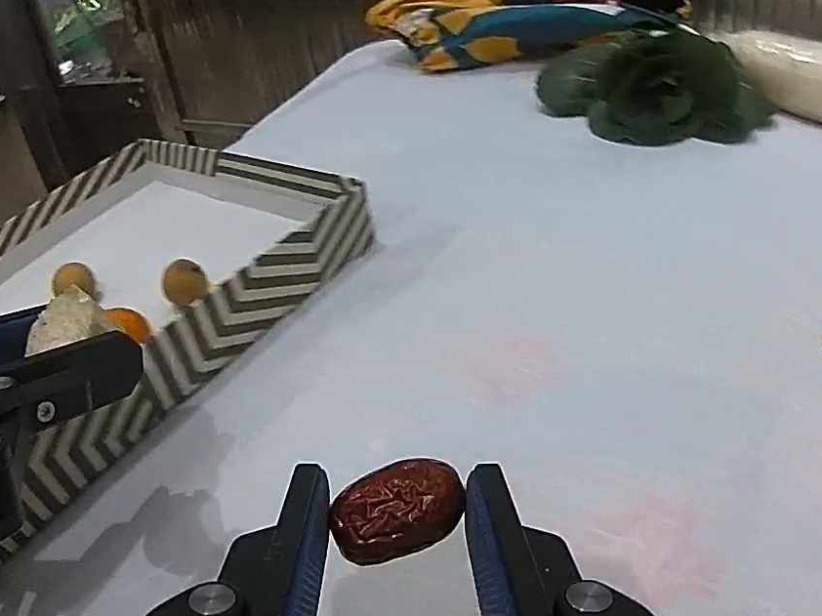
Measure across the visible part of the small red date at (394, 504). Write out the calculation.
True size ≈ 1.9 cm
Opposite edges: (380, 468), (414, 552)
Size in pixels = √((414 − 380)² + (552 − 468)²) = 91 px
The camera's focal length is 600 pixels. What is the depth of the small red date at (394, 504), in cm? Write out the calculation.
Distance = focal length × true size / size in pixels = 600 × 1.9 / 91 = 12.5 cm
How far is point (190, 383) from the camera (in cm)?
24.7
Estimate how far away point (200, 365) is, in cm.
24.8
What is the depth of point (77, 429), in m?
0.205
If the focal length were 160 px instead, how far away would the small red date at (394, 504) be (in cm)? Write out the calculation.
Distance = focal length × true size / size in pixels = 160 × 1.9 / 91 = 3.3 cm
